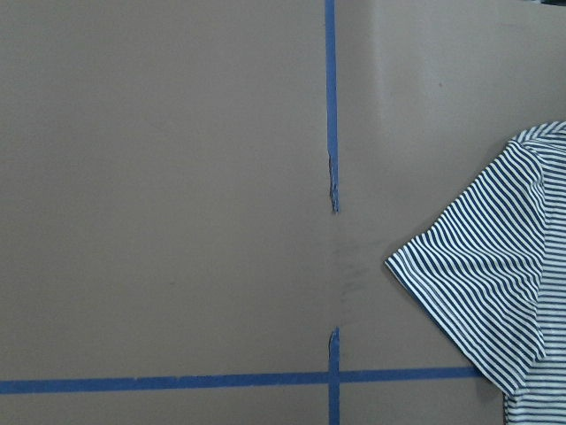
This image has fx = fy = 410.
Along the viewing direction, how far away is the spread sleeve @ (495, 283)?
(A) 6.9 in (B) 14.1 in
B
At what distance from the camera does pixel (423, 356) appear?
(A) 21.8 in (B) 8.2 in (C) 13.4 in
C
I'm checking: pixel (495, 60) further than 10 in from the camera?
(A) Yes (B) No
A
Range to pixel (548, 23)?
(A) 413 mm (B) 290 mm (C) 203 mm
A
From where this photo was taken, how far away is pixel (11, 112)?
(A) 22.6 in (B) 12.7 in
B
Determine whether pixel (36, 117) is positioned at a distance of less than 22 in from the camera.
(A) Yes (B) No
A
